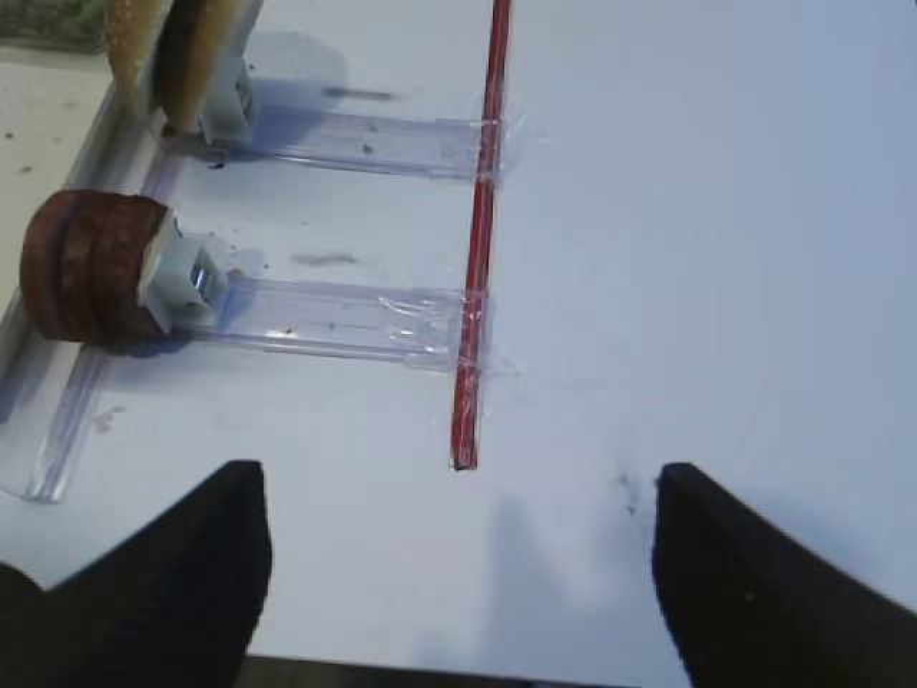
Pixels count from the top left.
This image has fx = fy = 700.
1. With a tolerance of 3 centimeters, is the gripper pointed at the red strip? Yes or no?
no
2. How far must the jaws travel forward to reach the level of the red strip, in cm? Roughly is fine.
The red strip is 17 centimeters ahead.
